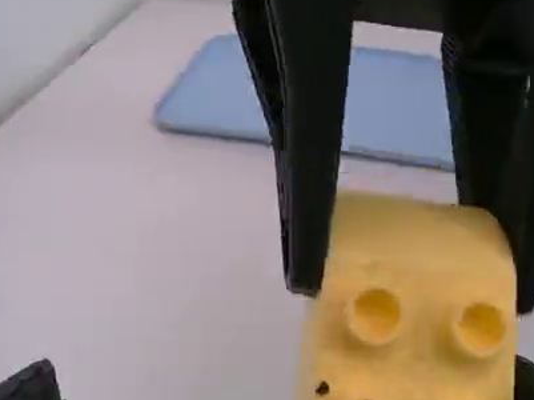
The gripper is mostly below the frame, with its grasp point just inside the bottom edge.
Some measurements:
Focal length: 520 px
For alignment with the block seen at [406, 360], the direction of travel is right.
